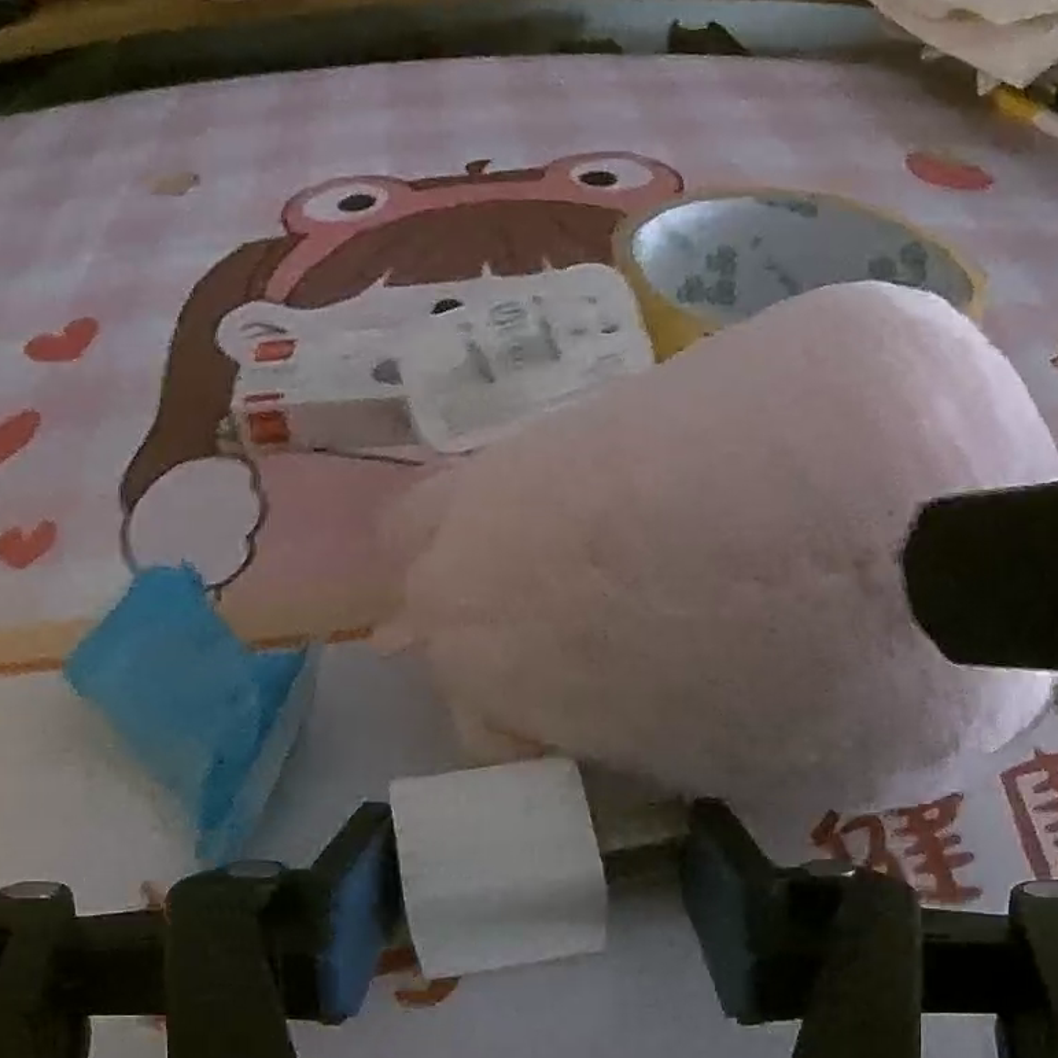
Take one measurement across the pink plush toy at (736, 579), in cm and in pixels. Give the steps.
Physical size ≈ 6.5 cm
Edges: (637, 375), (845, 803)
Apparent size = √((845 - 637)² + (803 - 375)²) = 476 px
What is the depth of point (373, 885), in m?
0.117
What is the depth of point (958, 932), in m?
0.091
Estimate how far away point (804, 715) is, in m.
0.129
